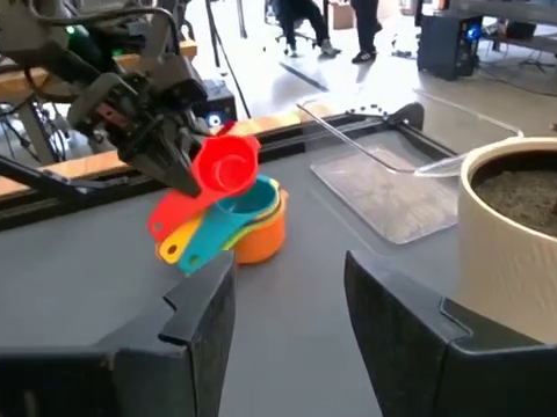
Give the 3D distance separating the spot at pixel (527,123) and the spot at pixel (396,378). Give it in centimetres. Close to 305.0 centimetres.
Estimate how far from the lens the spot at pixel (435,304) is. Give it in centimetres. The camera is 7.5 centimetres from the spot at pixel (435,304).
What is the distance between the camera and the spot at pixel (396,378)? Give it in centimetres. About 7.8 centimetres from the camera.
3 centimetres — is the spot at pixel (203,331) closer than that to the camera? No
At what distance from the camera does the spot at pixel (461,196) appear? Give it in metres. That's 0.258 metres.
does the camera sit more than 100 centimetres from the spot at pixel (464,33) Yes
